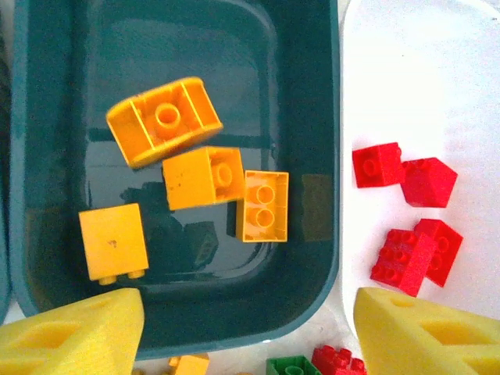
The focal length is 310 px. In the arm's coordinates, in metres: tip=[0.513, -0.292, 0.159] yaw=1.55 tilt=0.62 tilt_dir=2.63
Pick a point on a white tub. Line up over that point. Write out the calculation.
White tub: pixel (469, 94)
Going straight down, the gripper lands at: (188, 255)
Offset right in the picture ≈ 0.231 m
Offset up in the picture ≈ 0.128 m
Picture right, in the arm's axes = (cos(yaw), sin(yaw)) = (cos(1.55), sin(1.55)) = (0.021, 1.000)
Picture up, in the arm's axes = (-sin(yaw), cos(yaw)) = (-1.000, 0.021)
Move = offset right · picture right + offset up · picture up = 0.231 · (0.021, 1.000) + 0.128 · (-1.000, 0.021) = (-0.123, 0.234) m
Target = tip + move = (0.513, -0.292) + (-0.123, 0.234) = (0.390, -0.058) m
Length of the move = √((-0.123)² + 0.234²) = 0.264 m
Lined up to begin with (within 0.02 m)? 0.264 ≥ 0.02, so no
